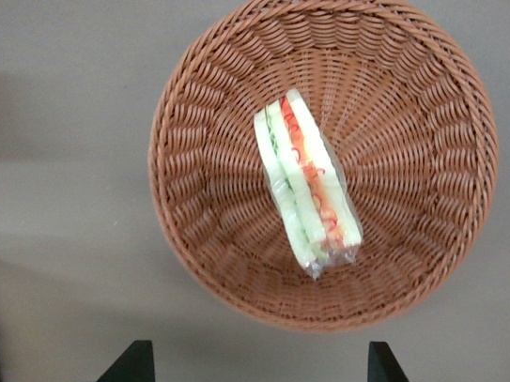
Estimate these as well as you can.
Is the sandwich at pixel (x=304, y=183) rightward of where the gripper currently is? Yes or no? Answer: yes
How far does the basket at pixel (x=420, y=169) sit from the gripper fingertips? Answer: About 24.6 centimetres from the basket at pixel (x=420, y=169).
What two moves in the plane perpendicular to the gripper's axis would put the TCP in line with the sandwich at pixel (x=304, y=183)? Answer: The gripper should go 2.3 centimetres right and 6.8 centimetres up.
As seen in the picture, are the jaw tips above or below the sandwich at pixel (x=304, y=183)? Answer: In the picture, the jaw tips are below the sandwich at pixel (x=304, y=183).
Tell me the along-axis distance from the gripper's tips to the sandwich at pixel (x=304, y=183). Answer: 11.7 centimetres along the approach axis.
